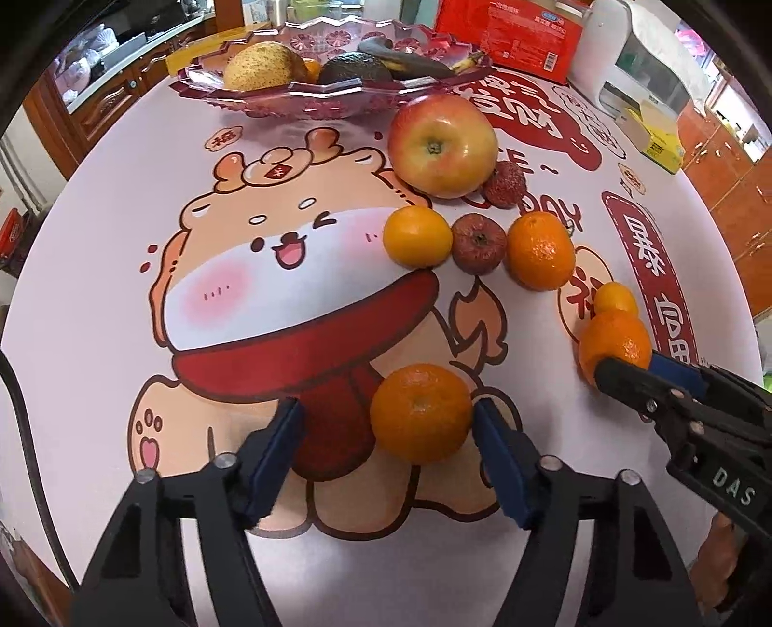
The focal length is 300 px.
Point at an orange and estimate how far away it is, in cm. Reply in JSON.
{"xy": [421, 412], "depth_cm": 10.1}
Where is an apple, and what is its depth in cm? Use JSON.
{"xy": [442, 144], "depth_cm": 13.8}
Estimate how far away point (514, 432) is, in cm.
8.8
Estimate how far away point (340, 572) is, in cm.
10.1
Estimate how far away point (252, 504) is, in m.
0.061
